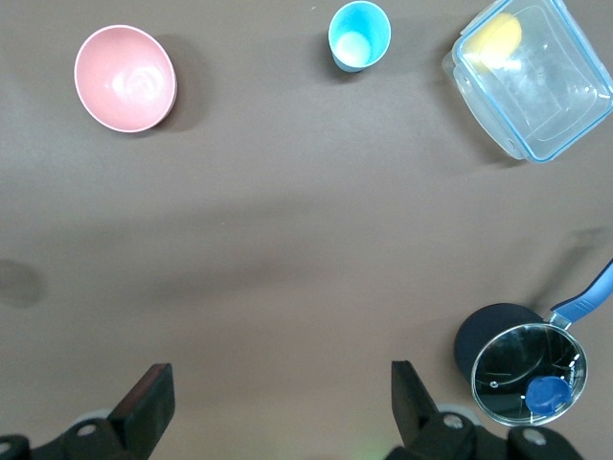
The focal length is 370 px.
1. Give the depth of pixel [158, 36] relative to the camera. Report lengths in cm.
Pixel [158, 36] sits about 52.6 centimeters away.
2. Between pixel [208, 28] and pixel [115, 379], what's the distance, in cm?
approx 60.3 centimeters
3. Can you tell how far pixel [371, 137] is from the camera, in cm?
Looks like 55.4 centimeters.
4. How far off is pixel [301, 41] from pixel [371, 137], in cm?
About 16.9 centimeters, straight-line.
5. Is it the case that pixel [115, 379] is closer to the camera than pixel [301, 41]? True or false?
false
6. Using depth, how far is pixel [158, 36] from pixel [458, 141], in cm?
Somewhere around 46.3 centimeters.
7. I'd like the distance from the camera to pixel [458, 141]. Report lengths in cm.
Roughly 55.4 centimeters.
